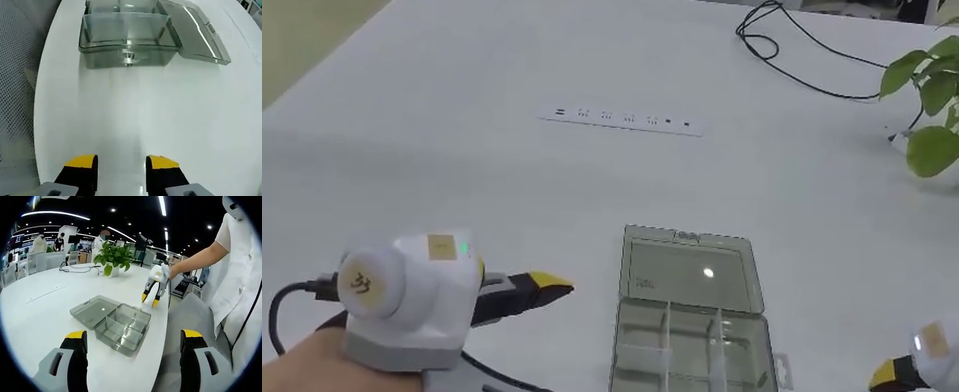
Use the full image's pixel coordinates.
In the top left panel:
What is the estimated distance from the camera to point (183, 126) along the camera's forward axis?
15.1cm

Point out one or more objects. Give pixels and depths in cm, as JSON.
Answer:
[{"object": "box", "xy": [124, 34], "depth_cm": 16.8}]

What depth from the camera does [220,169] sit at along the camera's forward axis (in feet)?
0.45

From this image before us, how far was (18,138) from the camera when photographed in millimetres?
106

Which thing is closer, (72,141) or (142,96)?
(72,141)

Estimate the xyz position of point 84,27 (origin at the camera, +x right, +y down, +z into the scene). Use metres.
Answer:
(-0.055, -0.086, 0.130)

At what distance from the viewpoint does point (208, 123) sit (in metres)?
0.16

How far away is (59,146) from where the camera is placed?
125 millimetres

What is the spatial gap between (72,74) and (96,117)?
0.07m

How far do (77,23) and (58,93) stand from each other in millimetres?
133

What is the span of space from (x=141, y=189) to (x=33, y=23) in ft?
1.07

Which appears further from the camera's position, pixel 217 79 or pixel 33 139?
pixel 217 79

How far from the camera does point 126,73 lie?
162 mm

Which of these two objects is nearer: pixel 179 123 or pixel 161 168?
pixel 161 168

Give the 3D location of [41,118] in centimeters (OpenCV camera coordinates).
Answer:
(-11.3, 2.6, 13.0)

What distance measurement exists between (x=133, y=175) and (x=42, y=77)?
177mm

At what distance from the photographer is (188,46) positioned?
0.518ft

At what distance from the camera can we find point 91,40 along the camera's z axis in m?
0.17
